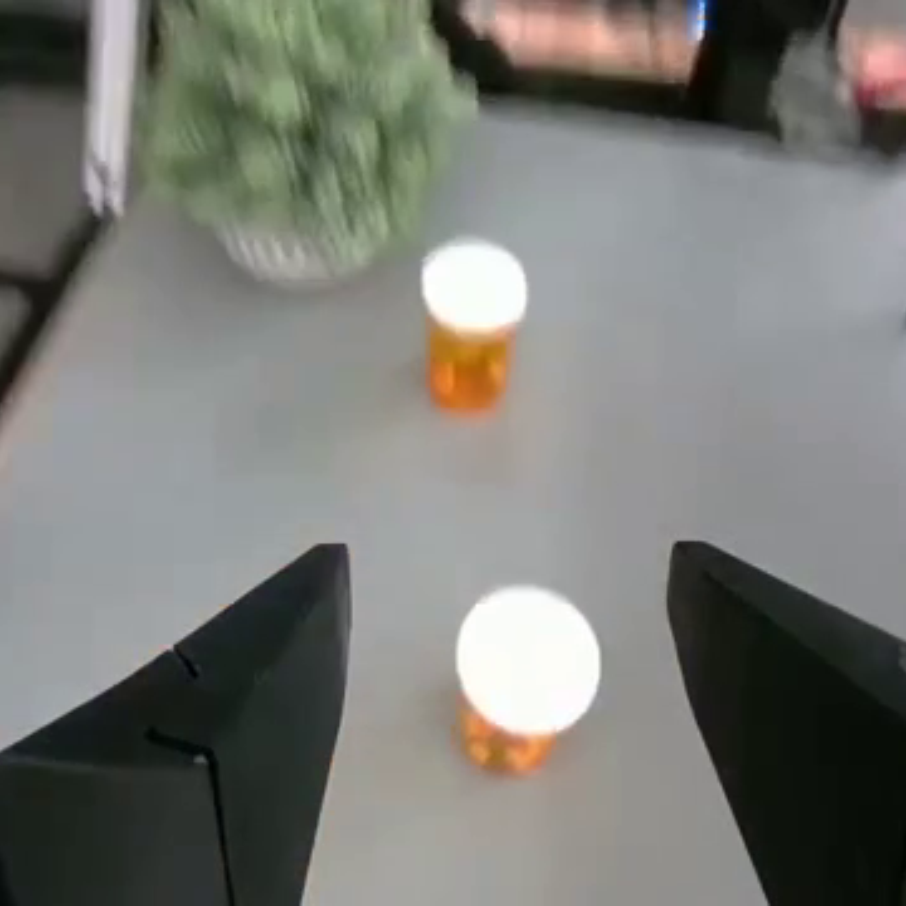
For the arm to point straight at the white-capped bottle at (x=527, y=678), its up/down shift in the gripper's own frame is 0.10 metres down.
The depth of the white-capped bottle at (x=527, y=678) is 0.25 metres.
